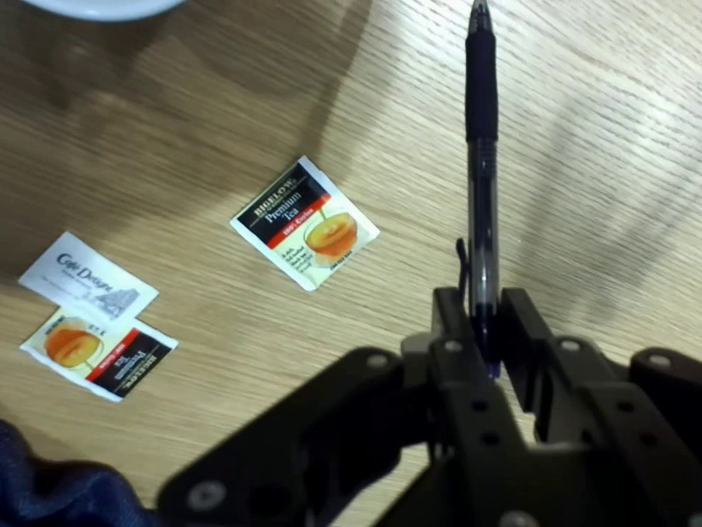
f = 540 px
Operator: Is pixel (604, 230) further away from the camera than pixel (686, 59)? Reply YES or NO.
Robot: YES
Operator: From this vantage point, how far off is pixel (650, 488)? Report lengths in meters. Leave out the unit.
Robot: 0.074
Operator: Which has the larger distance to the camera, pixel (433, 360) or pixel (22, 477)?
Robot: pixel (22, 477)
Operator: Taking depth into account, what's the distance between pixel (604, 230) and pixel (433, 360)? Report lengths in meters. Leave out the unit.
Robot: 0.248
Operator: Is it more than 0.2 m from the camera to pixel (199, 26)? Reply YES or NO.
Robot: YES
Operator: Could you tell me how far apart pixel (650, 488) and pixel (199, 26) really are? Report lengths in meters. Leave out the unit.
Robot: 0.245
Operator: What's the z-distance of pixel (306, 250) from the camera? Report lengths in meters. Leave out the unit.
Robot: 0.305
